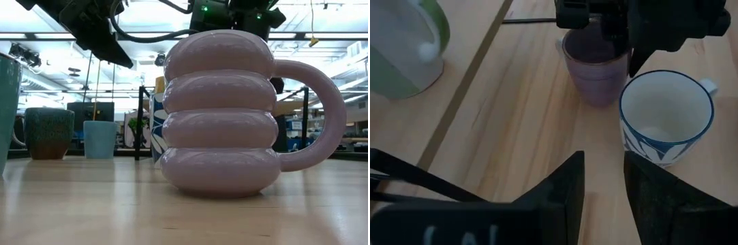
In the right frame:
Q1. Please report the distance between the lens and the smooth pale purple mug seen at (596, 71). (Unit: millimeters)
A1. About 254 millimeters.

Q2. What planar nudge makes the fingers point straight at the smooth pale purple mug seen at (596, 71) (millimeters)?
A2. Left by 0 millimeters / up by 26 millimeters.

